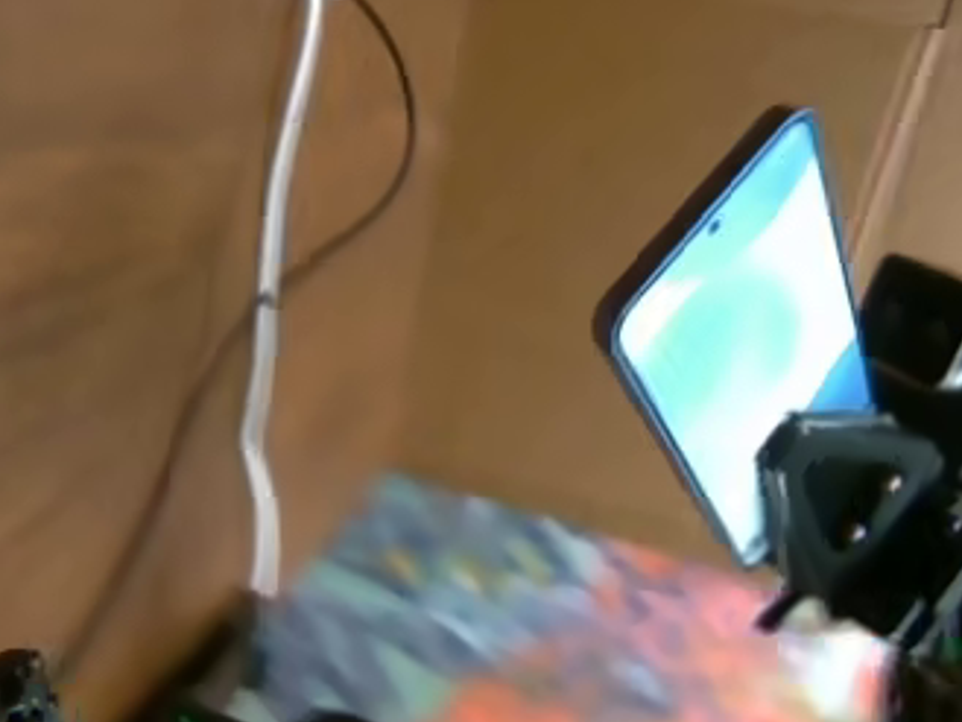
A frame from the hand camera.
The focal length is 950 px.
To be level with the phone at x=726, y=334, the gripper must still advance 155 mm.
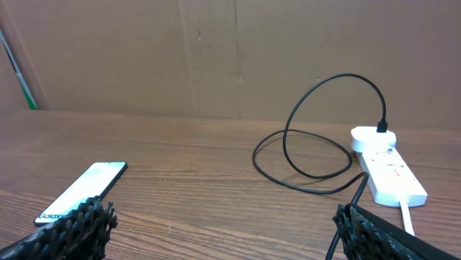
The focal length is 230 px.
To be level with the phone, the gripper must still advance 274 mm.
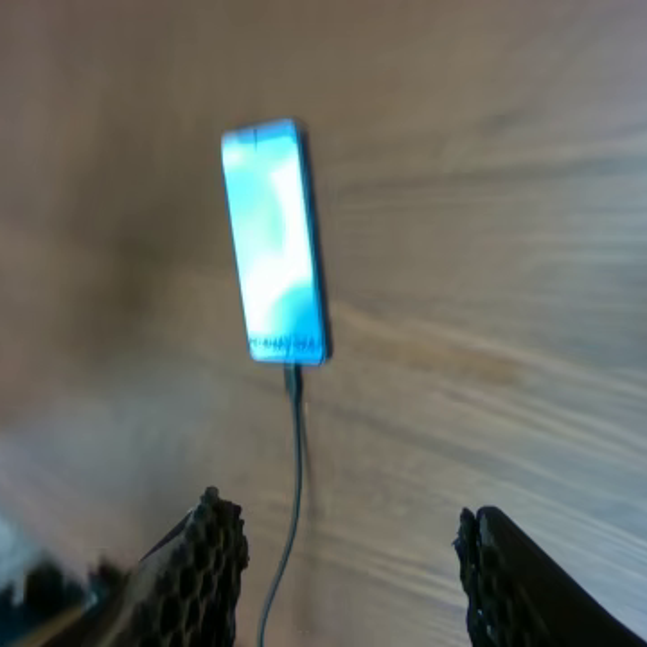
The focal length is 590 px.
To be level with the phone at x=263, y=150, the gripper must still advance 323 mm.
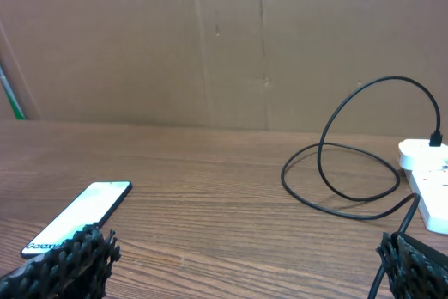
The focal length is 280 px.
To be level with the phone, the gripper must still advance 259 mm.
